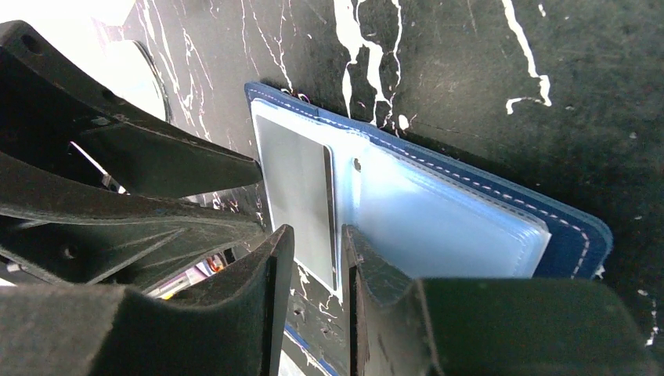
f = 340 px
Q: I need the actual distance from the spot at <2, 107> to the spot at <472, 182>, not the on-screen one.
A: Roughly 0.174 m.
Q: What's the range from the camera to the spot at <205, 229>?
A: The spot at <205, 229> sits about 0.160 m away.
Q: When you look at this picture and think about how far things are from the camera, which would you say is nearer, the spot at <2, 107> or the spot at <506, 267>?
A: Going with the spot at <506, 267>.
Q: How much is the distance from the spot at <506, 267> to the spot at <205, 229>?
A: Just about 0.127 m.
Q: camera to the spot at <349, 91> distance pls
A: The depth is 0.124 m.
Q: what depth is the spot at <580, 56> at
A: Roughly 0.069 m from the viewpoint.
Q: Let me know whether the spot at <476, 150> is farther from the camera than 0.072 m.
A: yes
